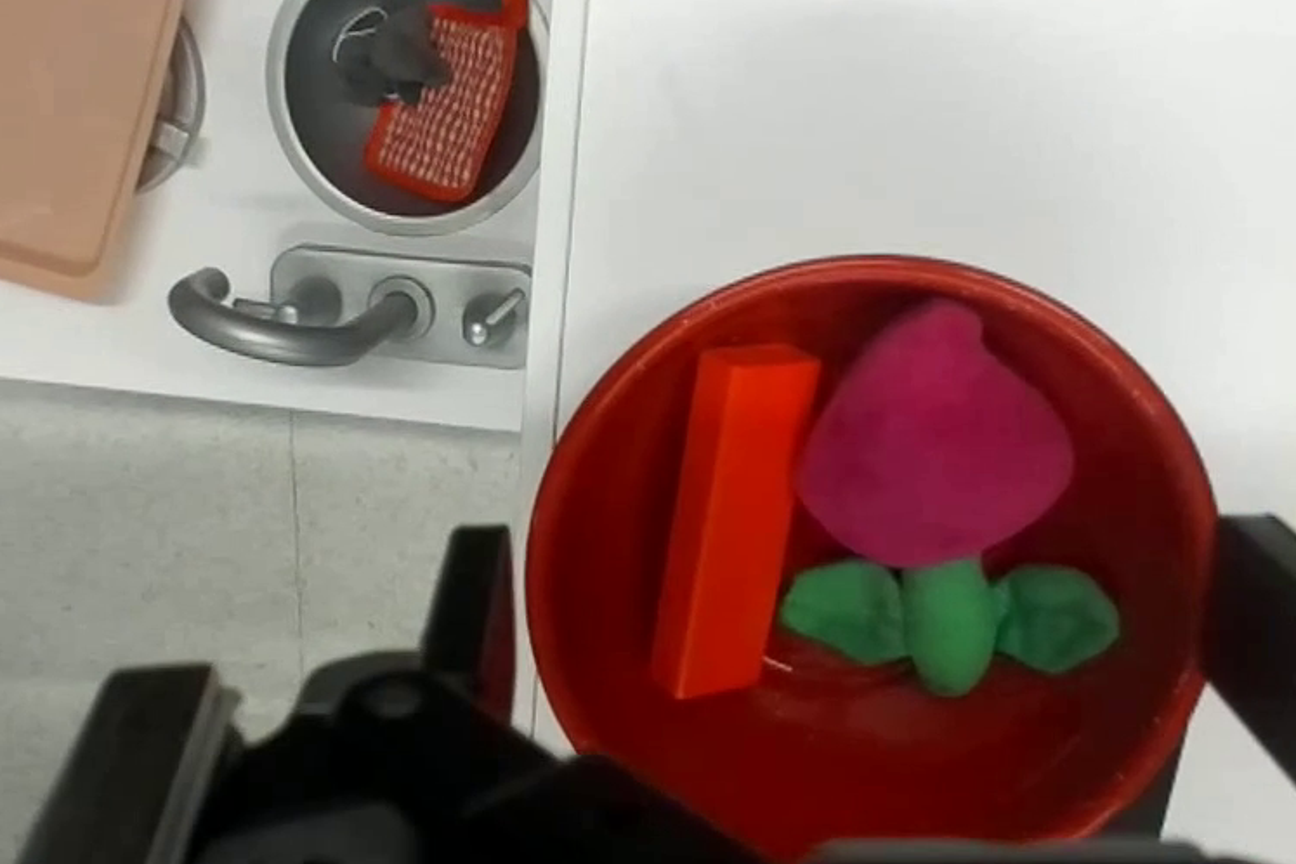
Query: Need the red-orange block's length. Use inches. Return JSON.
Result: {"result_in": 3.6}
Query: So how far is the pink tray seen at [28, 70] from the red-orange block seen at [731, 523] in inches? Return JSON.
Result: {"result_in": 22.0}
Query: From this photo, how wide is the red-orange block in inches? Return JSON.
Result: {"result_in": 1.2}
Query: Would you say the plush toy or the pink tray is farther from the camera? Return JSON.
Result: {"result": "pink tray"}
